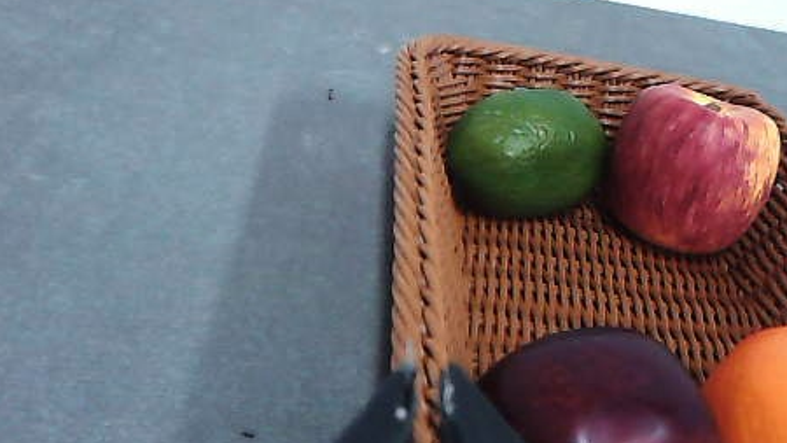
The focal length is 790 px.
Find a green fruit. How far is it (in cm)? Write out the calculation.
Position in the image: (527, 149)
Edge pixels: (448, 152), (604, 152)
Size in pixels = 604 - 448 = 156 px
Real size ≈ 7.1 cm
Distance from the camera = focal length * real size / size in pixels = 790 * 7.1 / 156 = 36.0 cm
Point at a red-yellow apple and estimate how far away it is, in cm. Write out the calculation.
Position in the image: (695, 165)
Edge pixels: (615, 148), (768, 196)
Size in pixels = sqrt((768 - 615)^2 + (196 - 148)^2) = 160 px
Real size ≈ 6.8 cm
Distance from the camera = focal length * real size / size in pixels = 790 * 6.8 / 160 = 33.6 cm
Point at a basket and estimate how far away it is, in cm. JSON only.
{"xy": [485, 284], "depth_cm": 32.5}
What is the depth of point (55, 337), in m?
0.27
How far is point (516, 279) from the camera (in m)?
0.33
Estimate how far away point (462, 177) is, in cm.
34.4
